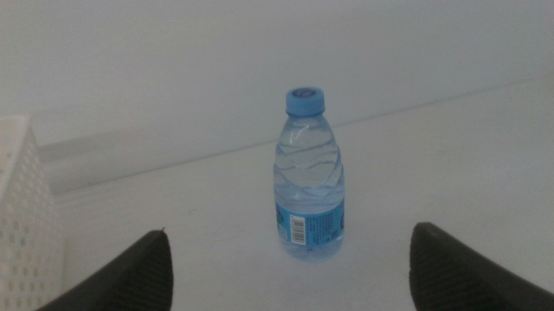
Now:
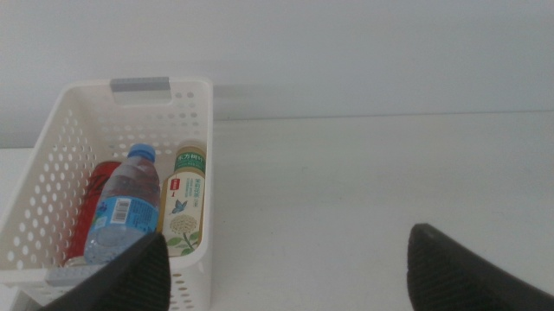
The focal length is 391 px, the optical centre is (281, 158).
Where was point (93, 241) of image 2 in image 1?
out of view
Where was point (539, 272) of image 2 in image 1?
[486, 247]
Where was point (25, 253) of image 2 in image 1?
out of view
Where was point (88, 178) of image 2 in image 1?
out of view
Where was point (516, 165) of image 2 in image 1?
[419, 154]
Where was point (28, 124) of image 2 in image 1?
out of view
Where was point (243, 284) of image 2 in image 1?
out of view
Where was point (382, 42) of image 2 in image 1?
[241, 56]
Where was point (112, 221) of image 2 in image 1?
out of view
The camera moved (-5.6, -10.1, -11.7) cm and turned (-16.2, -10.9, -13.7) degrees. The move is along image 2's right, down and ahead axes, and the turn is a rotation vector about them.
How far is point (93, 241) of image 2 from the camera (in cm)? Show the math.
Match in image 1: out of view, so can't triangulate
Depth by eye ≈ 39.1 cm
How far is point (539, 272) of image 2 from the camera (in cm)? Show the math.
Match in image 1: (486, 247)
Lens distortion: small
Corrected for the turn = (486, 247) rotated by (16.2, 10.9, 13.7) degrees = (563, 198)
Parallax in y = 198 - 272 = -74 px
Pixels from centre = 198 - 158 = 40 px
Depth = (focal length * move down - pixels from centre * move ahead) / parallax = (391 * (-10.1) - 40 * (-11.7)) / (-74) = (-3949.1 - (-468)) / (-74) = -3481.1 / (-74) = 47.0 cm
